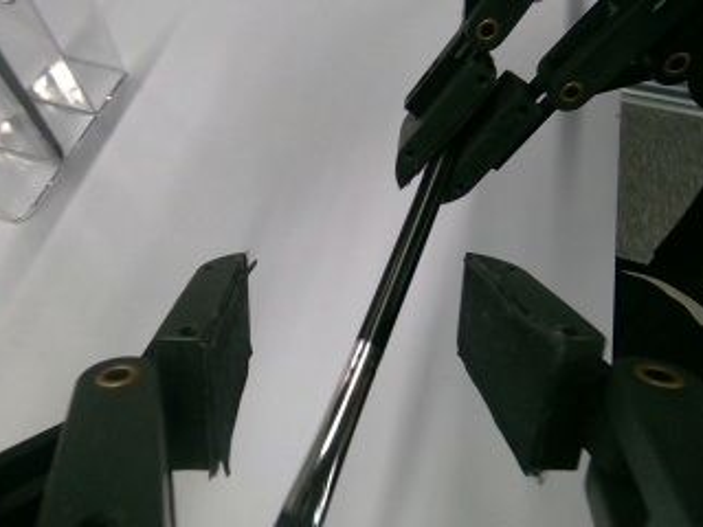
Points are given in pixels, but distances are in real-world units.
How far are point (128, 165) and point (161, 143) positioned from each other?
24 mm

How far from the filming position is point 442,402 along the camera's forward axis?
0.223 meters

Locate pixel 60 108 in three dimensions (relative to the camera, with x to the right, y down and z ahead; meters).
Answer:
(-0.165, -0.088, 0.255)

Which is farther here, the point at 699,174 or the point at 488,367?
the point at 699,174

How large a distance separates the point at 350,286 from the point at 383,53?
0.564ft

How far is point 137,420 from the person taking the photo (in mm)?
58

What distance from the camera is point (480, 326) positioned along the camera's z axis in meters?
0.097

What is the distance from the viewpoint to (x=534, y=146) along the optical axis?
0.291m

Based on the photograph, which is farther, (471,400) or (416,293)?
(416,293)

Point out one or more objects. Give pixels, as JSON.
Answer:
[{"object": "thin dark glossy rod", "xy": [389, 297]}]

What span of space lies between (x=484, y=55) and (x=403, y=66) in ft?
0.678

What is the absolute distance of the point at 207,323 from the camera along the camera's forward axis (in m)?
0.074

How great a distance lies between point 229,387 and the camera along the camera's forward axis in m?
0.084

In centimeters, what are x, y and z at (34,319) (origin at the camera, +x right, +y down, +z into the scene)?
(-16.2, 2.9, 22.8)

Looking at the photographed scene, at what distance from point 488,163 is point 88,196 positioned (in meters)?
0.228

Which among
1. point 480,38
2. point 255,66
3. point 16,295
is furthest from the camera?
point 255,66

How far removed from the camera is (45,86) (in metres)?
0.240

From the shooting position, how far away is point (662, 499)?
56 mm
